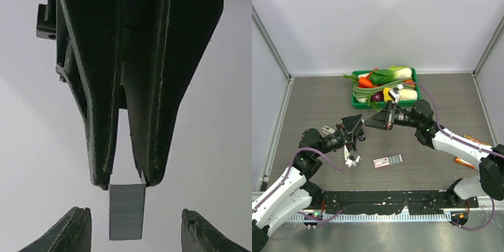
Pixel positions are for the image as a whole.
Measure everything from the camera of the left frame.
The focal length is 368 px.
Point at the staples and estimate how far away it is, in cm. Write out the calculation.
Position in the image: (128, 211)
Edge pixels: (109, 211), (143, 211)
Apparent size = 143 - 109 = 34 px
True size ≈ 1.2 cm
Distance = focal length * true size / apparent size = 368 * 1.2 / 34 = 13.0 cm
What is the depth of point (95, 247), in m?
0.67
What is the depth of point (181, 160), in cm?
71.2
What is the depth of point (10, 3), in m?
0.83
